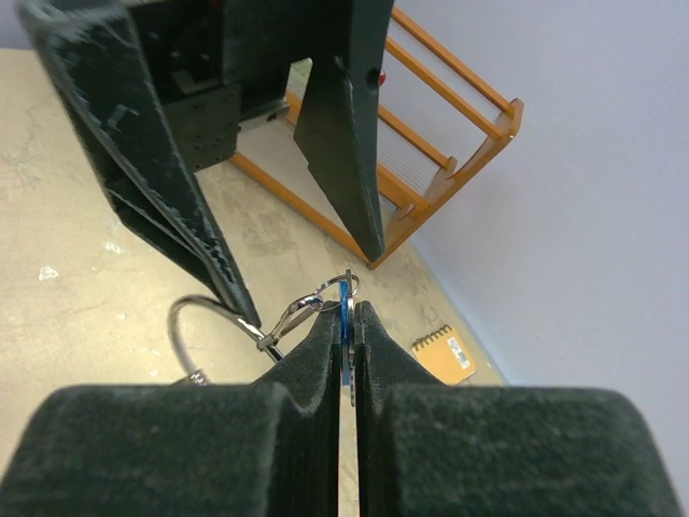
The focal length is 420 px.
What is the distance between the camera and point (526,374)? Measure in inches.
27.8 inches
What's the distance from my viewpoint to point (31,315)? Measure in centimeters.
41.1 centimeters
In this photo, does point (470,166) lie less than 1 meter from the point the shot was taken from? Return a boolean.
true
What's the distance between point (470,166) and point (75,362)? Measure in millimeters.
473 millimeters
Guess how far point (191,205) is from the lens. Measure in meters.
0.142 meters
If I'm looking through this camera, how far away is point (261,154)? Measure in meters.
0.687 meters
